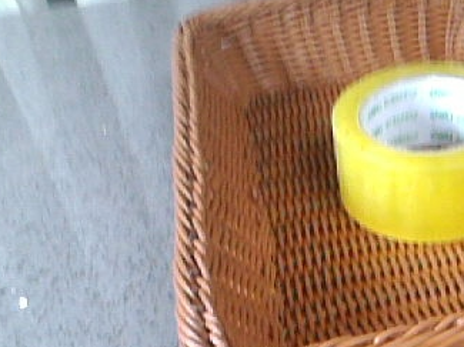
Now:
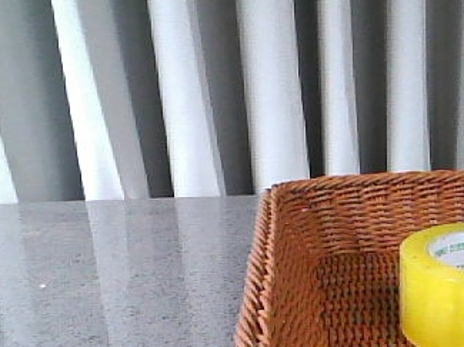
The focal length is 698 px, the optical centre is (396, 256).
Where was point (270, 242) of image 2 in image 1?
[192, 124]
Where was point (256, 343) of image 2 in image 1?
[196, 289]
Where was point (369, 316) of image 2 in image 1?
[307, 180]
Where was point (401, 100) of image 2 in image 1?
out of view
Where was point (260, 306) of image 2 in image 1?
[194, 233]
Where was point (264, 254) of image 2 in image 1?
[189, 147]
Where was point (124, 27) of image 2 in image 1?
out of view
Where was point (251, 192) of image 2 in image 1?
out of view
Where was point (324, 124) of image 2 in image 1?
out of view
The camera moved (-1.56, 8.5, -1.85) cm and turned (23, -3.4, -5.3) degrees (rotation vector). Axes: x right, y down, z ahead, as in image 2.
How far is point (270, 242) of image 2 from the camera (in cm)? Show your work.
In image 1: (192, 124)
Lens distortion: small
Without the rotation = (192, 124) rotated by (-23, 3.4, 5.3) degrees = (236, 391)
Shift in y = 391 - 242 = 149 px
Pixels from centre = 391 - 256 = 135 px
Depth = (focal length * move down - pixels from centre * move ahead) / shift = (698 * 8.5 - 135 * (-1.85)) / 149 = (5933 - (-249.75)) / 149 = 6182.75 / 149 = 41.5 cm
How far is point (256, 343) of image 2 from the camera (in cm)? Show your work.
In image 1: (196, 289)
Lens distortion: small
Without the rotation = (196, 289) rotated by (-23, 3.4, 5.3) degrees = (207, 569)
Shift in y = 569 - 343 = 226 px
Pixels from centre = 569 - 256 = 313 px
Depth = (focal length * move down - pixels from centre * move ahead) / shift = (698 * 8.5 - 313 * (-1.85)) / 226 = (5933 - (-579.05)) / 226 = 6512.05 / 226 = 28.8 cm
